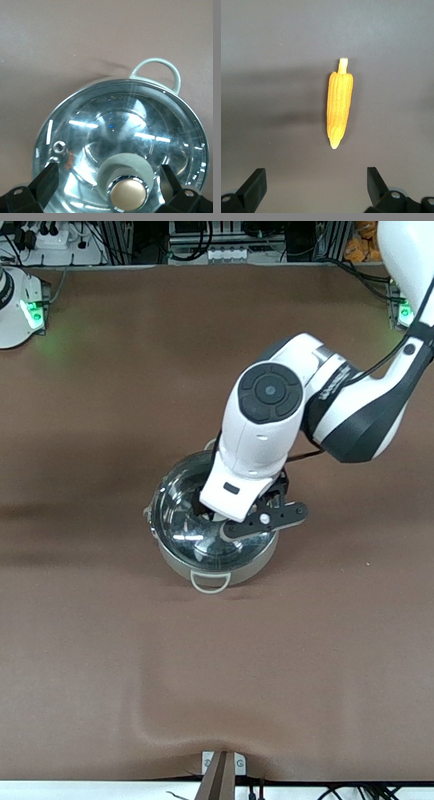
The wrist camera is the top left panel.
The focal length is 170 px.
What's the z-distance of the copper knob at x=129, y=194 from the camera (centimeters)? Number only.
17.1

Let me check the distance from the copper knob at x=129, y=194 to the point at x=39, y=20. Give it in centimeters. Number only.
33.1

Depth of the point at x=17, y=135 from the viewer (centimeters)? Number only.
36.0

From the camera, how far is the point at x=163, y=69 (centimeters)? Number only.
34.4

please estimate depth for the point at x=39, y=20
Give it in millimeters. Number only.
330

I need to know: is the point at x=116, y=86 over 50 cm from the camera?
nope

